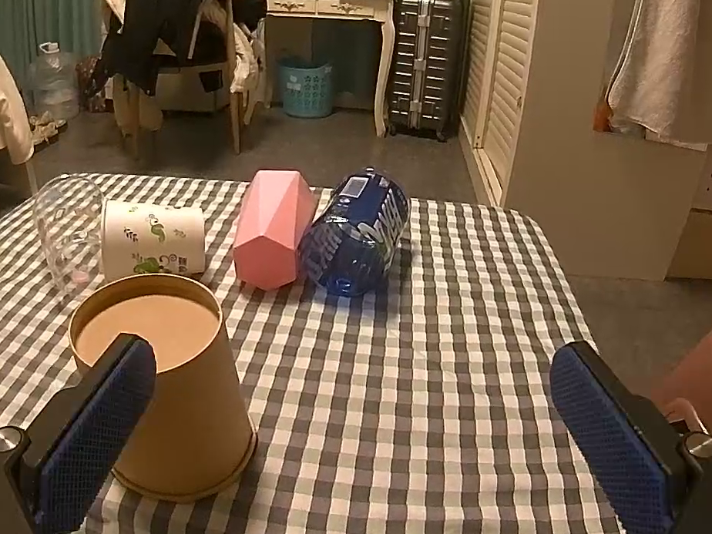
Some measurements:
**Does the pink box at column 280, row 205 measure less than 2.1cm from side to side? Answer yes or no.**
no

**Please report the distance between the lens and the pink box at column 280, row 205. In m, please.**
Estimated at 0.374m.

